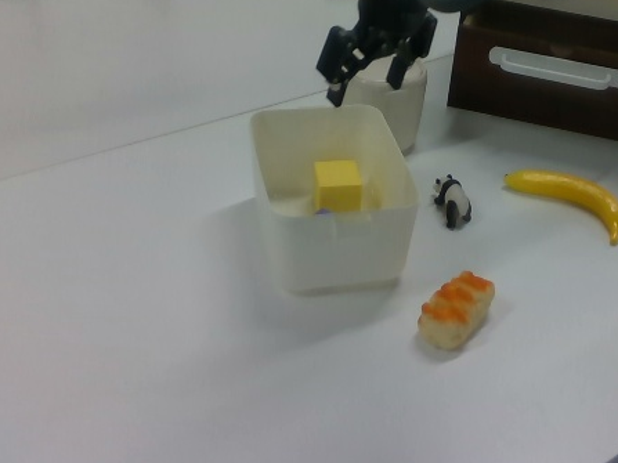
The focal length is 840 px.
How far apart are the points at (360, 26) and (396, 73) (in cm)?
11.8
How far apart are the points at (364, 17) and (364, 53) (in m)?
0.046
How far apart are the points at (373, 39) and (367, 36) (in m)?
0.013
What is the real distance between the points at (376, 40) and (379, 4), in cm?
5.4
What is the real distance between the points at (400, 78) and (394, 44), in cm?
6.8
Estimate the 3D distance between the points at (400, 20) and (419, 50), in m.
0.116
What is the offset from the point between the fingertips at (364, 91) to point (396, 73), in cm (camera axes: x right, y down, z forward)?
3.7, -2.2, 1.4
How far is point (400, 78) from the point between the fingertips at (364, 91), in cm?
4.7
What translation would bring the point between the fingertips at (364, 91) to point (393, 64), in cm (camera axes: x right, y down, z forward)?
3.4, -3.4, 1.3
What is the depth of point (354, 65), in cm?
92.0
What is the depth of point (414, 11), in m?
0.877
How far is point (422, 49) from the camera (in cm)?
98.4
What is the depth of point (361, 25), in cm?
89.9
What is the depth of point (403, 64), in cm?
99.2
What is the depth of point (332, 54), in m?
0.896
